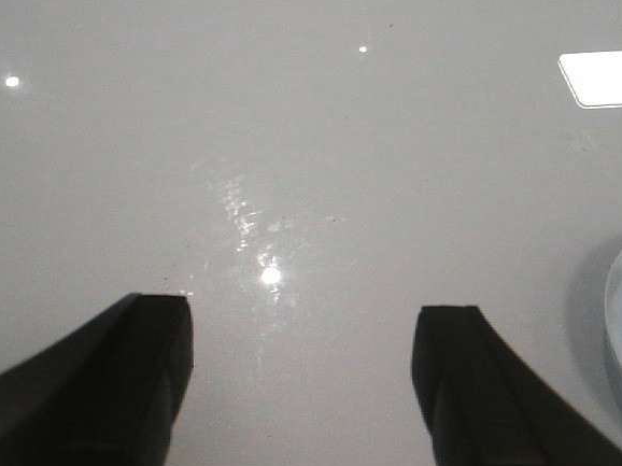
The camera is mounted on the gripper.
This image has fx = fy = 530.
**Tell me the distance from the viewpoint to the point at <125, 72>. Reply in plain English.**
The estimated depth of the point at <125, 72> from the camera is 51.5cm.

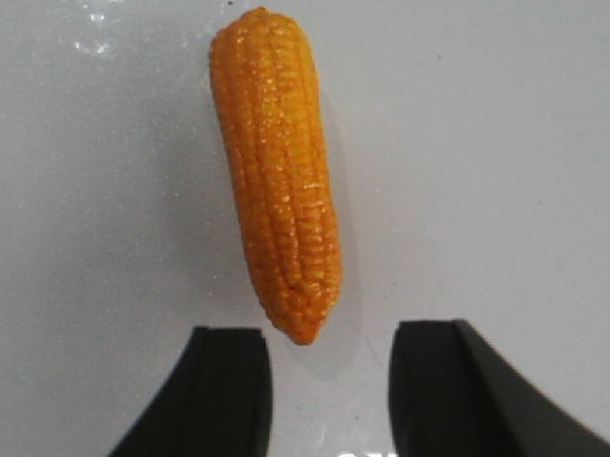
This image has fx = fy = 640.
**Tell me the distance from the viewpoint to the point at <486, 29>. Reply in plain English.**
The estimated depth of the point at <486, 29> from the camera is 29.9cm.

